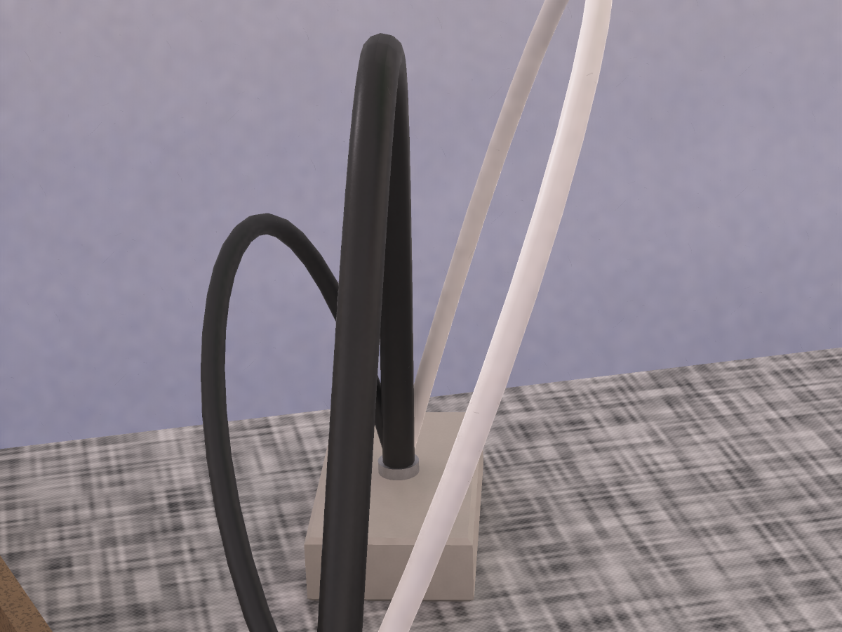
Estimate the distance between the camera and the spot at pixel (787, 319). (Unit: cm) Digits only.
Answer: 126.8
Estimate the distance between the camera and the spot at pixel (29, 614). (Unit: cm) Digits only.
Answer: 60.8
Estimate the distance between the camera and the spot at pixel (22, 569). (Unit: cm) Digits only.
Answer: 78.4
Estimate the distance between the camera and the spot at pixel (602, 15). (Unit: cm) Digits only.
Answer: 54.9
